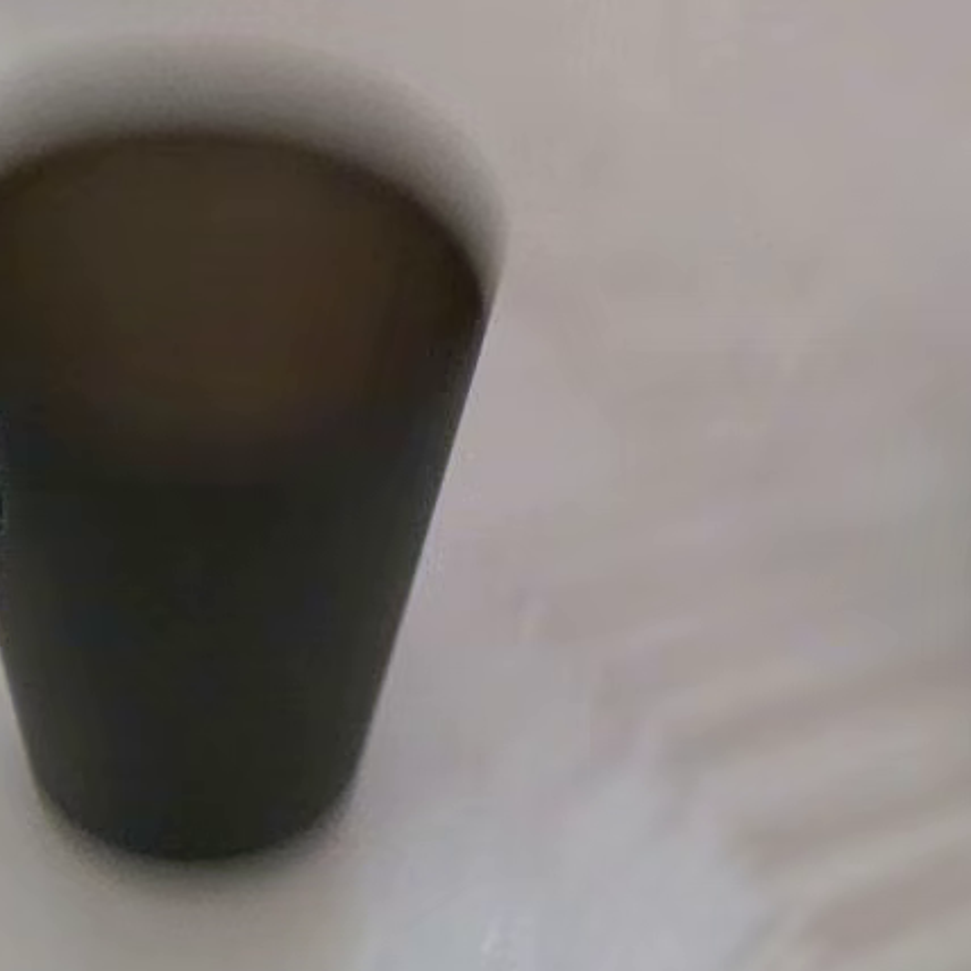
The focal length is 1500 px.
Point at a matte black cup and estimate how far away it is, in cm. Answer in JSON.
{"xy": [200, 289], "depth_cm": 20.1}
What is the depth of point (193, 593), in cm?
20.3
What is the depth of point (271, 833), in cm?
26.3
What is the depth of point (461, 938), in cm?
26.1
